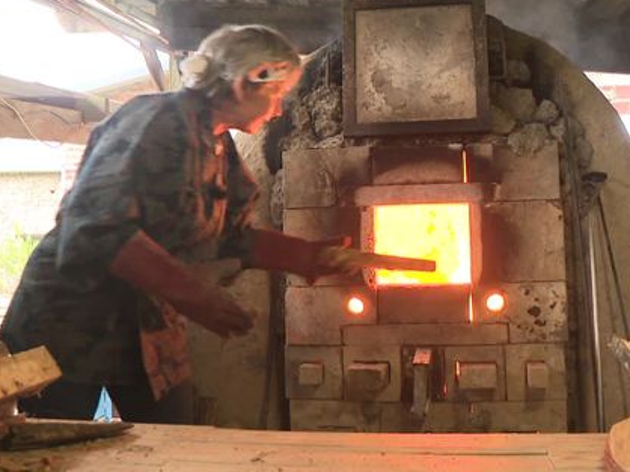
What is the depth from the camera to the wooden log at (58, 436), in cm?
162.5
